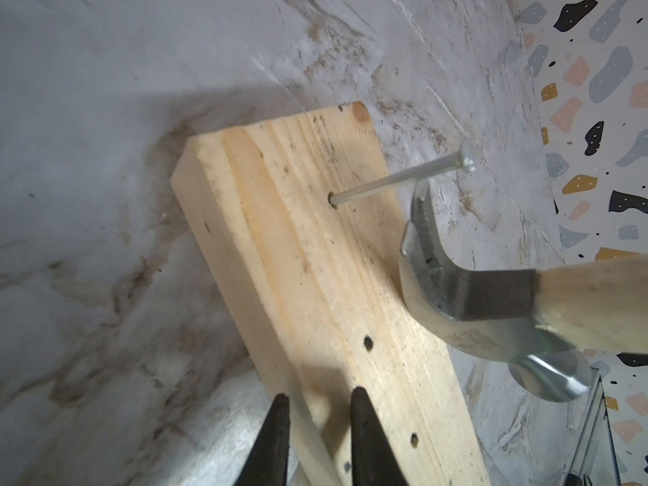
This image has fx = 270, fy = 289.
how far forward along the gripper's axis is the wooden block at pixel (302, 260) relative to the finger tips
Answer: around 17 mm
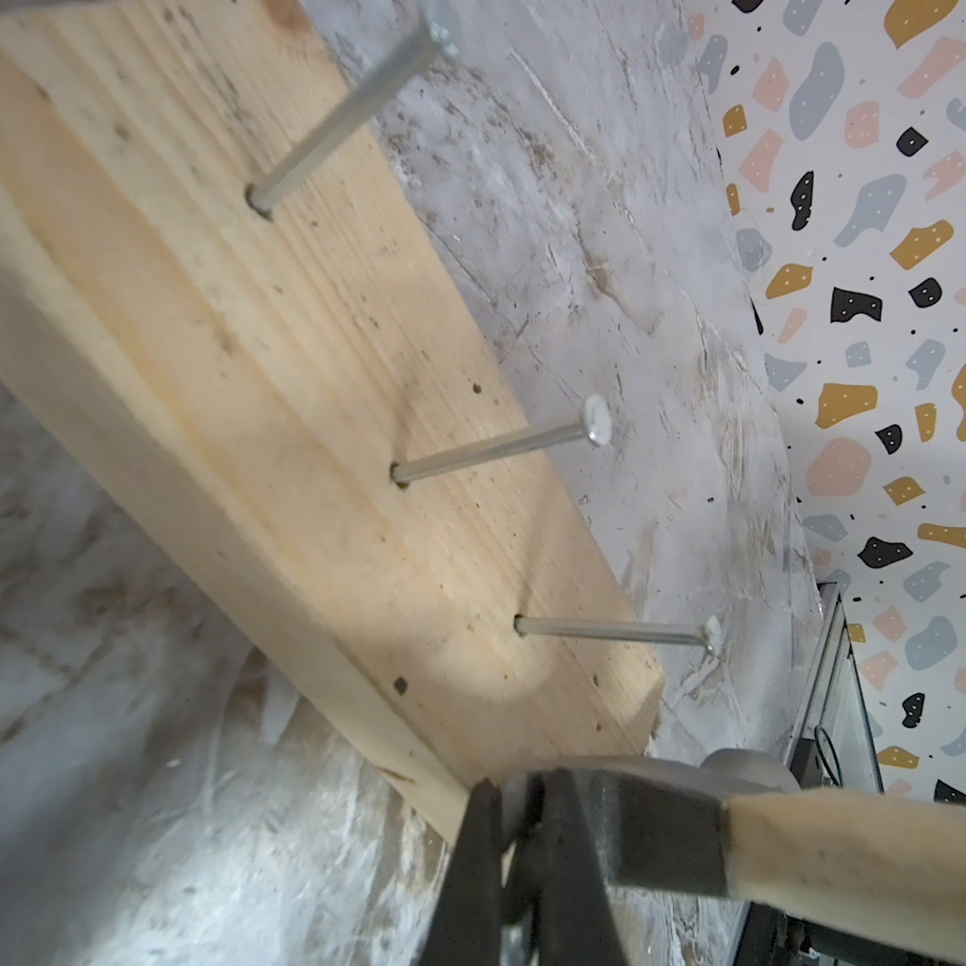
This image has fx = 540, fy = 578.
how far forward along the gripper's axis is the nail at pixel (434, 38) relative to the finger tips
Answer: around 17 mm
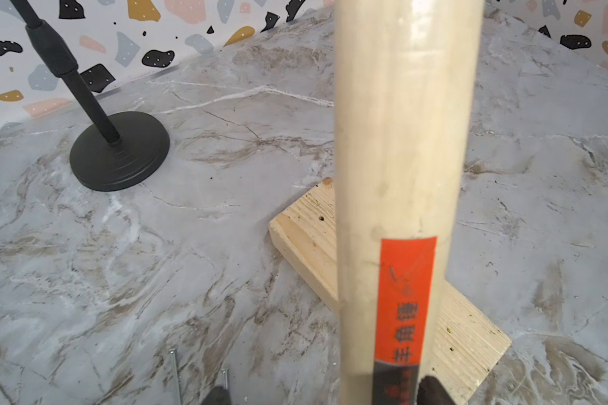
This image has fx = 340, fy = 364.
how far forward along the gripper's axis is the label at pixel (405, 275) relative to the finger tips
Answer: around 8 mm
